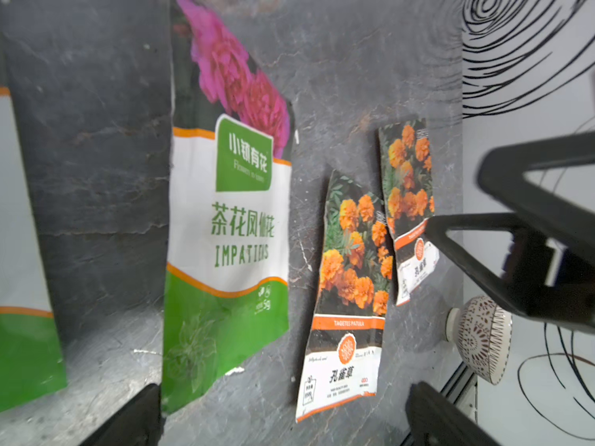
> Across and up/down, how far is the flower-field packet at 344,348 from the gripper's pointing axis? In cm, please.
Right by 5.1 cm, down by 9.1 cm
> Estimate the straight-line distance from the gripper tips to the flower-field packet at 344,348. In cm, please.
About 14.4 cm
